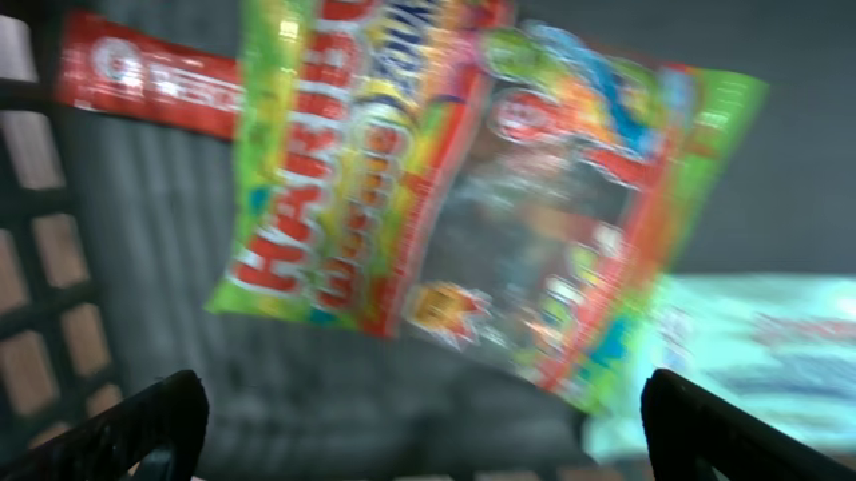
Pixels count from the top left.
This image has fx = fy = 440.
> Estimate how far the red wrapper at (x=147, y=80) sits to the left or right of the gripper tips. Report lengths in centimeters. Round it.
left by 10 centimeters
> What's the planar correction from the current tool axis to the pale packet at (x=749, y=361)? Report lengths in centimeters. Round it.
right by 13 centimeters; down by 5 centimeters
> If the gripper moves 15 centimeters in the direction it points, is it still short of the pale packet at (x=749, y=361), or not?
no
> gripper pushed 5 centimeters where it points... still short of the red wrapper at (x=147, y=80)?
yes
